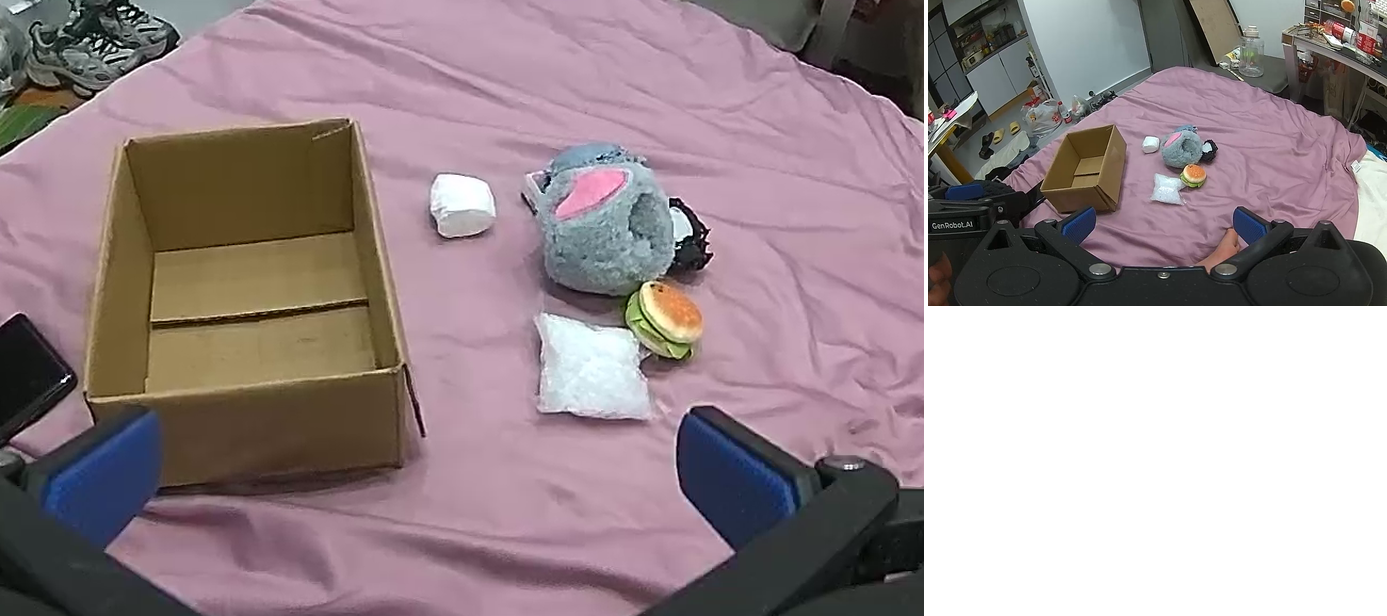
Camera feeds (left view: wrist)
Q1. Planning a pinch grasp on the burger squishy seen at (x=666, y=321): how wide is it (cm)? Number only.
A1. 5.1

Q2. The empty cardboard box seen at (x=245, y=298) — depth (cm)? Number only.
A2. 50.8

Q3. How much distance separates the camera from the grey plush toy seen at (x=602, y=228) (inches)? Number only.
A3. 18.7

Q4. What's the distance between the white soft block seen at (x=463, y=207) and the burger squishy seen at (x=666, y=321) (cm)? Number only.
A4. 16.2

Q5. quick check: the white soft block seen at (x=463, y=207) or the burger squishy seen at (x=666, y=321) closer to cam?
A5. burger squishy

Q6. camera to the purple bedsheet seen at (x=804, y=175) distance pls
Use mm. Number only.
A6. 634

